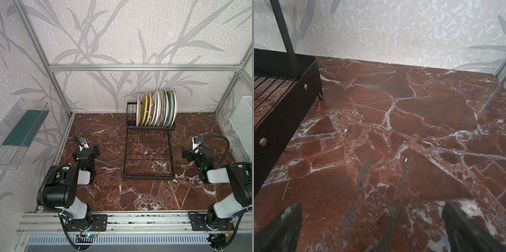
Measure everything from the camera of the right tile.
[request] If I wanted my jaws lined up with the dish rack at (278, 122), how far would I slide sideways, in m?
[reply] 0.110 m left.
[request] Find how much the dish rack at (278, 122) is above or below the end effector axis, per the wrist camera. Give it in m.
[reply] 0.018 m up.
